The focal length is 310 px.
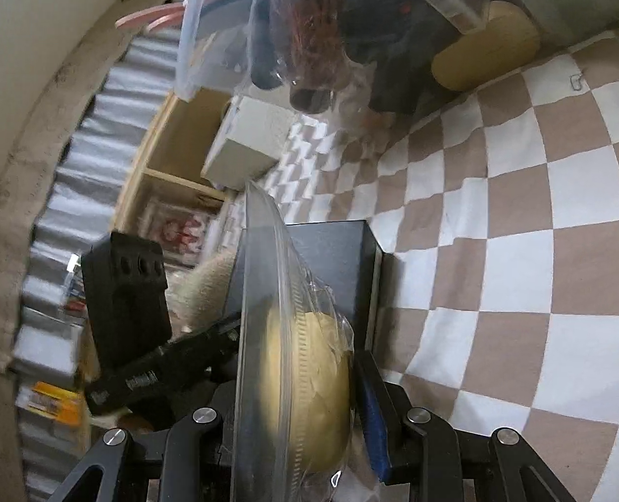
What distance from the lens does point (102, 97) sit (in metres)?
0.914

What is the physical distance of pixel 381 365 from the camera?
0.586 ft

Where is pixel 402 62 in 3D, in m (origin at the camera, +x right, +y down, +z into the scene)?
(0.066, -0.138, 0.183)

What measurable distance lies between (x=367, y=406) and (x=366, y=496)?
4.39 inches

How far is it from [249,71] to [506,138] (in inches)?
7.91

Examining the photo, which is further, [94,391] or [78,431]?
[78,431]

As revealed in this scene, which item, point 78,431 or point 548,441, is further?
point 78,431

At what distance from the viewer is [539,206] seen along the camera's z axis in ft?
0.373

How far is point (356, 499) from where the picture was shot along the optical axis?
0.466 feet

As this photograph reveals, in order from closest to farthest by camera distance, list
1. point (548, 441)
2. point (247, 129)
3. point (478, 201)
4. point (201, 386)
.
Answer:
point (548, 441) < point (478, 201) < point (201, 386) < point (247, 129)

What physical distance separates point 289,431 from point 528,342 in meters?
0.102

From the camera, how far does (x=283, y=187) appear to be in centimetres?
50.0

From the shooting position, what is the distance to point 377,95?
0.228 metres

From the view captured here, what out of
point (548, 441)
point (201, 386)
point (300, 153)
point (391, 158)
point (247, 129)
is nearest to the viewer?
point (548, 441)

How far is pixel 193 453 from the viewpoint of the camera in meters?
0.057

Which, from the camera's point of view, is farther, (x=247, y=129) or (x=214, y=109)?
(x=214, y=109)

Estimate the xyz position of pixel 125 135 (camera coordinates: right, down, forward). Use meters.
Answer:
(-0.700, -0.461, 0.959)

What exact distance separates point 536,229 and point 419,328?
0.085m

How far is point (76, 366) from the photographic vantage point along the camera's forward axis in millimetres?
556

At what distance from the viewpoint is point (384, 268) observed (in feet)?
0.694

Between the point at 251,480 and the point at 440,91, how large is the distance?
0.847ft

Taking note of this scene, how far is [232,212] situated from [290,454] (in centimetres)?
74.9

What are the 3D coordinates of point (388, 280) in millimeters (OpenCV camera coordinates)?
(54, 19, 203)
